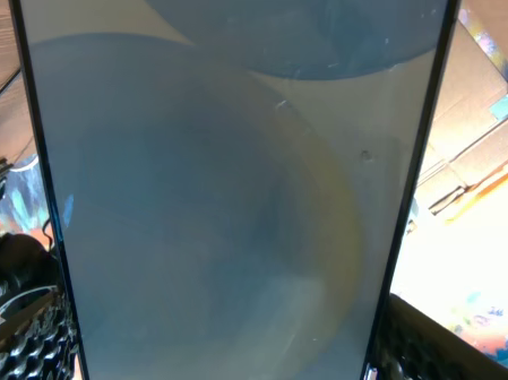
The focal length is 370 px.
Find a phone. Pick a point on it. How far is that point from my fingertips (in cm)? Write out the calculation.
Where the fingertips would meet: at (224, 307), depth ≈ 9.5 cm
Phone: at (227, 199), depth ≈ 7.4 cm
Ahead = object depth − fingertip depth = 7.4 − 9.5 = -2.1 cm
Right of the fingertips ≈ 0.1 cm
Down from the fingertips ≈ -2.9 cm
Total distance = √(ahead² + right² + down²) = √((-2.1)² + 0.1² + (-2.9)²) = 3.6 cm
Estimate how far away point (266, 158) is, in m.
0.07
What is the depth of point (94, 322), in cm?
8.7
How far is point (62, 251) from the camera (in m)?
0.08
